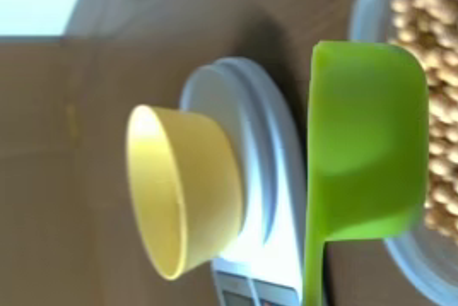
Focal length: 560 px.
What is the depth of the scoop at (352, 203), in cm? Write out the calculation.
Physical size: about 2.3 cm
Opposite edges: (308, 202), (423, 206)
Apparent size = sqrt((423 - 308)^2 + (206 - 202)^2) = 115 px
Depth = focal length * physical size / apparent size = 560 * 2.3 / 115 = 11.2 cm
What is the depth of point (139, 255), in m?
0.78
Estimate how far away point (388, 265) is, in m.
0.30
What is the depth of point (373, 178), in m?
0.11
